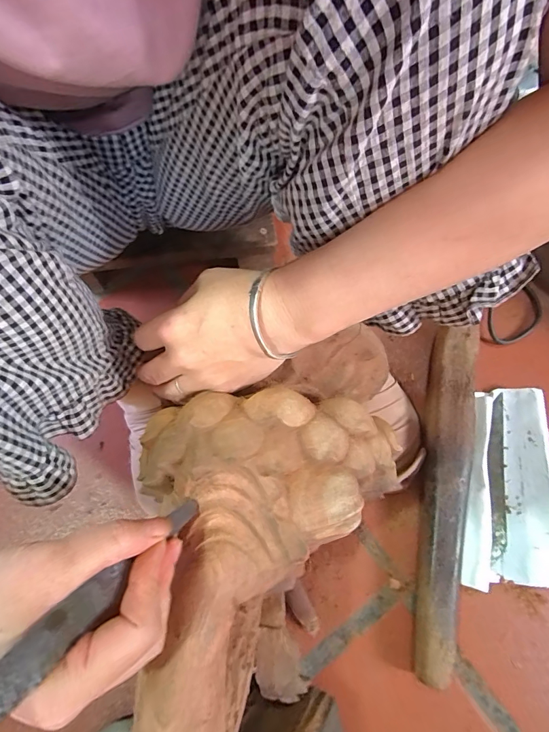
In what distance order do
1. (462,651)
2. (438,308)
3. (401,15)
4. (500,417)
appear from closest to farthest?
1. (401,15)
2. (438,308)
3. (462,651)
4. (500,417)

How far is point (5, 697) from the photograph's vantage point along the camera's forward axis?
5.89 inches

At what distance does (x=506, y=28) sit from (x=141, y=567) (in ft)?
0.916

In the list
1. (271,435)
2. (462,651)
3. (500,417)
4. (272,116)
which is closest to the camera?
(272,116)

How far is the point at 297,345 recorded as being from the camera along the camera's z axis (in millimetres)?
243

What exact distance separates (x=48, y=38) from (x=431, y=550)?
0.474 metres

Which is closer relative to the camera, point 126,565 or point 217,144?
point 126,565

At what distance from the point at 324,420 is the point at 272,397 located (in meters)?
0.038

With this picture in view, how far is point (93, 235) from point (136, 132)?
92 millimetres

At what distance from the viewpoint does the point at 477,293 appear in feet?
0.917

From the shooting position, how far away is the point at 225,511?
0.804 ft

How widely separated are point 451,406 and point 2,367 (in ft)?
1.342

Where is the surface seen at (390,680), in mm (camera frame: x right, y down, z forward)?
(113, 307, 380)

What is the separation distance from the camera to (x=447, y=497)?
40.7 centimetres

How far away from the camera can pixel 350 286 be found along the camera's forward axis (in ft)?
0.708

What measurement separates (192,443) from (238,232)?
0.310 m

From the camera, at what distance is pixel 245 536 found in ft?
0.786

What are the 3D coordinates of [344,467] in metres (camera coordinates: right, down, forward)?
(0.045, 0.066, 0.254)

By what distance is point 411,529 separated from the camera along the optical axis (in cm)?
42.9

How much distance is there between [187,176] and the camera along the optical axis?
315 millimetres

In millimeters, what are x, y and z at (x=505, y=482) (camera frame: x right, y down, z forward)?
(263, 133, 443)

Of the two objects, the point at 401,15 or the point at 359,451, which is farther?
the point at 359,451

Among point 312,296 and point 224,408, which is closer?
point 312,296
